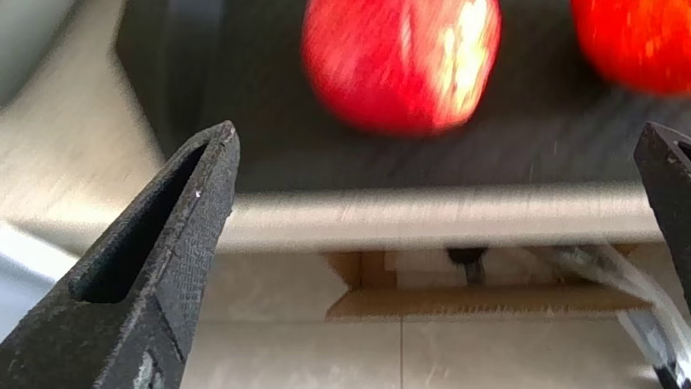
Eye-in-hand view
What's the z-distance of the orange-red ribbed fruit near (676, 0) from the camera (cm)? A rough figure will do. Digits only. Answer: 19
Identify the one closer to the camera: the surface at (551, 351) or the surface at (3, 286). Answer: surface at (3, 286)
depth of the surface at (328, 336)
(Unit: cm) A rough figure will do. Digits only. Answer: 107
